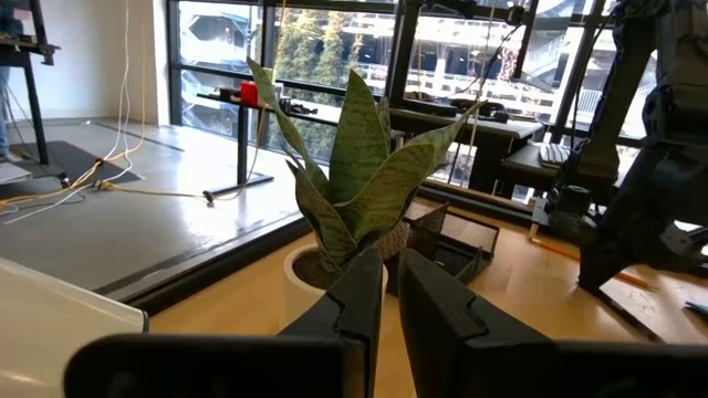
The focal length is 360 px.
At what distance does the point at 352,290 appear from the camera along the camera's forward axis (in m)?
0.075

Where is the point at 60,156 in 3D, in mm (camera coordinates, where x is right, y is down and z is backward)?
(-2494, -394, -2973)

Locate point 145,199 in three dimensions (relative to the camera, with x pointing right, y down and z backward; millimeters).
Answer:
(-1503, -26, -2524)

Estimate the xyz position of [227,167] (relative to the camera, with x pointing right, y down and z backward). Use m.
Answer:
(-1.223, -0.337, -3.365)

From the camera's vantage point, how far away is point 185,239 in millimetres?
2093

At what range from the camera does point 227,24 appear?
3.564 meters

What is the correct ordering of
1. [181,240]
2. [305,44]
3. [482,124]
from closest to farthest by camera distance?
[482,124] < [181,240] < [305,44]

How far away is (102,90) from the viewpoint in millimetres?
3759

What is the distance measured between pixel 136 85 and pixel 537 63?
4192 millimetres

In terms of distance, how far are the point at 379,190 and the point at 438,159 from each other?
5.2cm

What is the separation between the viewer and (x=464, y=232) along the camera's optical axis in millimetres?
567

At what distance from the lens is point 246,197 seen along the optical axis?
281.8 centimetres

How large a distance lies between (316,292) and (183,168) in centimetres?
330.2

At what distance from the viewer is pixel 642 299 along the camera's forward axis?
49.6 centimetres

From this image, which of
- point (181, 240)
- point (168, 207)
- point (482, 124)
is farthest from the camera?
point (168, 207)

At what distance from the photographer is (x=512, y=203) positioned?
77.6 centimetres

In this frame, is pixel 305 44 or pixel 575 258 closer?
pixel 575 258

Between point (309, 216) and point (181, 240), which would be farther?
point (181, 240)

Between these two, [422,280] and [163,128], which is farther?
[163,128]

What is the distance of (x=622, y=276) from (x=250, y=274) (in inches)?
21.82

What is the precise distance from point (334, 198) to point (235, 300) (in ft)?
0.551

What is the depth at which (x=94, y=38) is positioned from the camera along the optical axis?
3540 millimetres

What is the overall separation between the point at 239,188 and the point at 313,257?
279.3 cm
